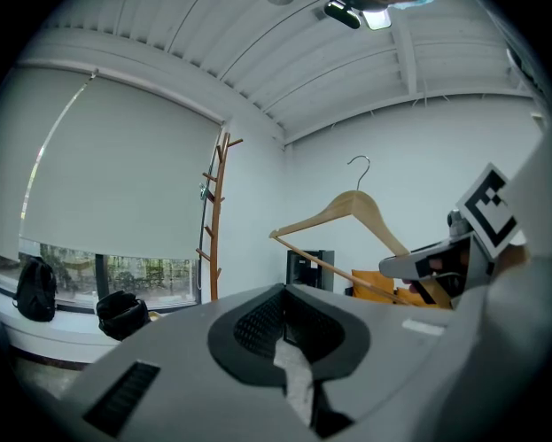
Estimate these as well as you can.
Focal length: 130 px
The picture puts point (x=376, y=266) at a depth of 44.4 inches.
The camera is separated from point (x=295, y=138) by 77.6 inches.
In this image, the depth of point (x=187, y=206) is roughly 45.4 inches.
From the lens, point (x=221, y=160) is about 25.0 inches away.
The z-distance from the camera to point (x=353, y=155) is 56.0 inches.
Looking at point (x=341, y=162) and point (x=392, y=267), the one further back is point (x=341, y=162).
